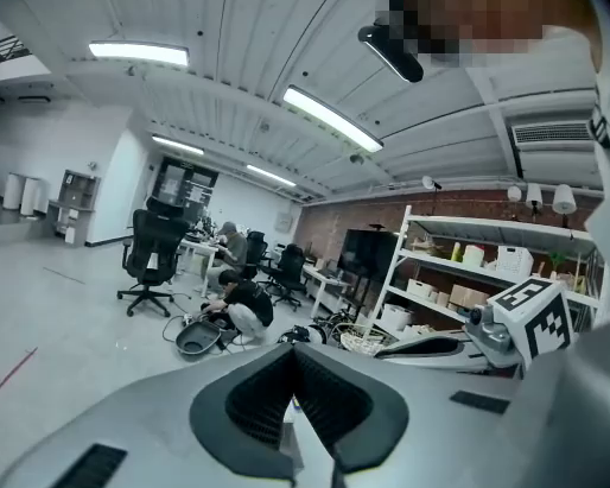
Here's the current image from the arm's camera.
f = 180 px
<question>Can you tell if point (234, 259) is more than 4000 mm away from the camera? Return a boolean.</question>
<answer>False</answer>
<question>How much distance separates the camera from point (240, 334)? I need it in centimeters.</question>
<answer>157.8 cm.</answer>
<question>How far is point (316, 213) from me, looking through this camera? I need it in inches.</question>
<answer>187.6 in.</answer>
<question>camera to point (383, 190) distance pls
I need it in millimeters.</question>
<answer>3071 mm.</answer>
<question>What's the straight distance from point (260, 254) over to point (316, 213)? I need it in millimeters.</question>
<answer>2412 mm.</answer>
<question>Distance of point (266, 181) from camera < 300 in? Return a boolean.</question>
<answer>True</answer>
